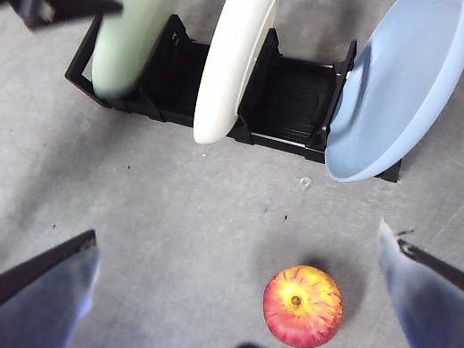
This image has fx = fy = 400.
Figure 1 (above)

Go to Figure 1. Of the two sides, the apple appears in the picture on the right.
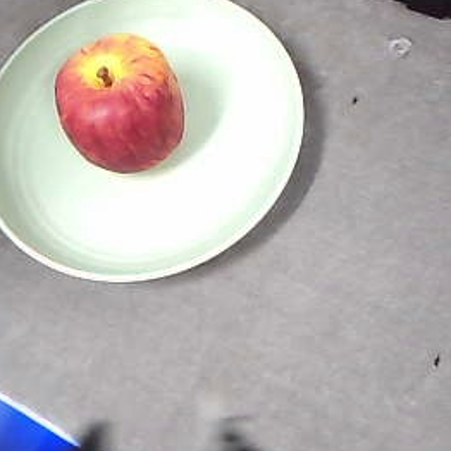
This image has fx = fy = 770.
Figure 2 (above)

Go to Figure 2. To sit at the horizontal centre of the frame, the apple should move right.
